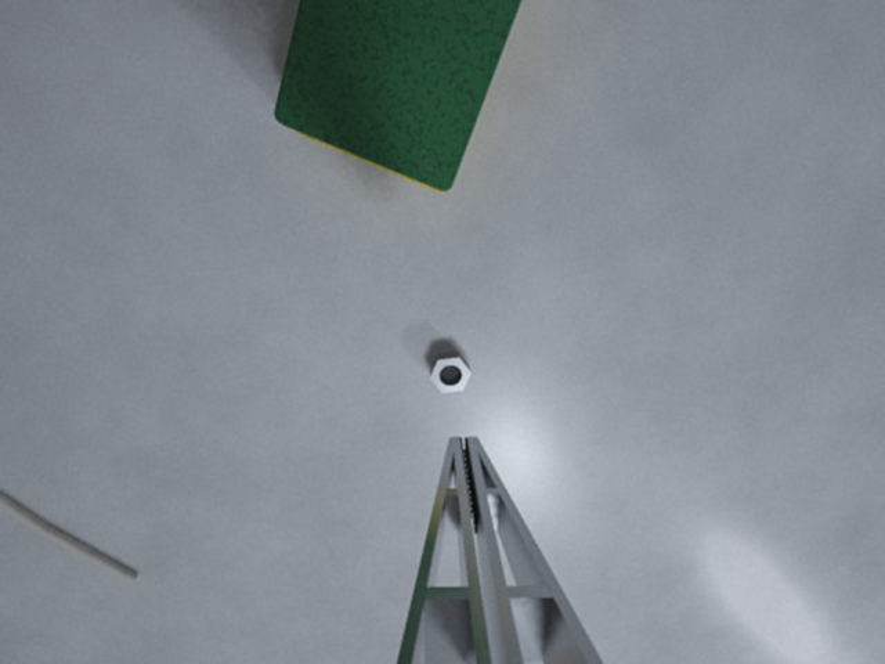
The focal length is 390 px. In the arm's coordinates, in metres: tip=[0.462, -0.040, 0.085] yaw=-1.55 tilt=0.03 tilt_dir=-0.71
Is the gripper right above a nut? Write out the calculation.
Nut: pixel (450, 382)
Going straight down, the gripper lands at: (445, 338)
Error right in the image ≈ 0.003 m
Error up in the image ≈ -0.023 m
Image right, in the arm's axes = (cos(yaw), sin(yaw)) = (cos(-1.55), sin(-1.55)) = (0.021, -1.000)
Image up, in the arm's axes = (-sin(yaw), cos(yaw)) = (1.000, 0.021)
Move = error right × image right + error up × image up = 0.003 × (0.021, -1.000) + (-0.023) × (1.000, 0.021) = (-0.023, -0.003) m
New position = tip + move = (0.462, -0.040) + (-0.023, -0.003) = (0.439, -0.043) m
Distance to move = √((-0.023)² + (-0.003)²) = 0.023 m
Lined up (within 0.02 m)? 0.023 ≥ 0.02, so no
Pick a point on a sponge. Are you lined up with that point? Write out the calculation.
Sponge: pixel (394, 79)
Going straight down, the gripper lands at: (445, 338)
Error right in the image ≈ -0.023 m
Error up in the image ≈ 0.112 m
Image right, in the arm's axes = (cos(yaw), sin(yaw)) = (cos(-1.55), sin(-1.55)) = (0.021, -1.000)
Image up, in the arm's axes = (-sin(yaw), cos(yaw)) = (1.000, 0.021)
Move = error right × image right + error up × image up = -0.023 × (0.021, -1.000) + 0.112 × (1.000, 0.021) = (0.112, 0.025) m
New position = tip + move = (0.462, -0.040) + (0.112, 0.025) = (0.574, -0.015) m
Distance to move = √(0.112² + 0.025²) = 0.115 m
Lined up (within 0.02 m)? 0.115 ≥ 0.02, so no
